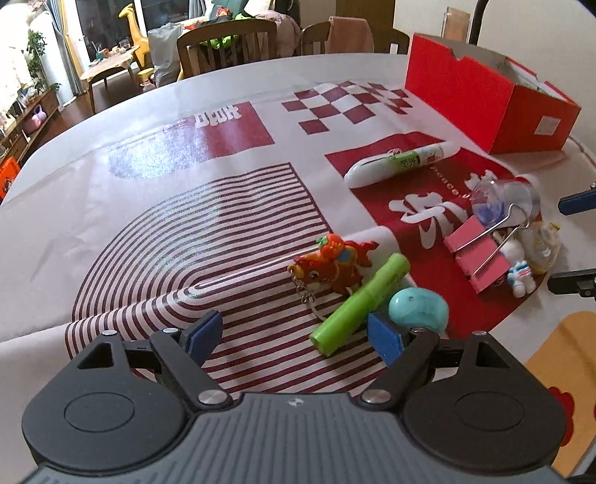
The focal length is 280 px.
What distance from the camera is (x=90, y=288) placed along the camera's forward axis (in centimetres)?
17.9

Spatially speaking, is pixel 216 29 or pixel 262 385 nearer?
pixel 262 385

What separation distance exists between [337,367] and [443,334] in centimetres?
7.3

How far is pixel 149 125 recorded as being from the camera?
0.336 meters

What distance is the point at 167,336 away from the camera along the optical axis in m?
0.090

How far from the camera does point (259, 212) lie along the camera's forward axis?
22.3cm

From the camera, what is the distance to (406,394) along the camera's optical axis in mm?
62

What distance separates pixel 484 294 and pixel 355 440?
0.177 metres

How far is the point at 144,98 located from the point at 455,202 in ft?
1.726

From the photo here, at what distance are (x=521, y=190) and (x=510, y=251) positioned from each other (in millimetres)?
66

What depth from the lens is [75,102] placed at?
2630 millimetres

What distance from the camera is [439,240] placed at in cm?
19.4

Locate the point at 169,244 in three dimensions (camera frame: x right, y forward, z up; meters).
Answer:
(-0.098, 0.205, 0.003)

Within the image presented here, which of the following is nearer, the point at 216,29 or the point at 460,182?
the point at 460,182

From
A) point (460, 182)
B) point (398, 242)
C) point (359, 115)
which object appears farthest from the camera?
point (359, 115)

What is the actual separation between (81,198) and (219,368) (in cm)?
25.8

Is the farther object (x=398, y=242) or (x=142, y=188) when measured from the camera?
(x=142, y=188)

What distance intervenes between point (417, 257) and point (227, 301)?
0.440 ft

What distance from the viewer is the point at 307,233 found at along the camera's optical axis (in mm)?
206

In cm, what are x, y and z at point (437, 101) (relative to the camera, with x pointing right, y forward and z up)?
(21.2, 33.4, 21.9)

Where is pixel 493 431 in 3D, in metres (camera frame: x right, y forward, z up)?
(0.042, 0.038, -0.039)

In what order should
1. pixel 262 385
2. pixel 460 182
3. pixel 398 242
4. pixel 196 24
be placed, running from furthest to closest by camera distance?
pixel 196 24 > pixel 460 182 > pixel 398 242 > pixel 262 385

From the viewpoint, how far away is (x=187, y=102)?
14.68 inches
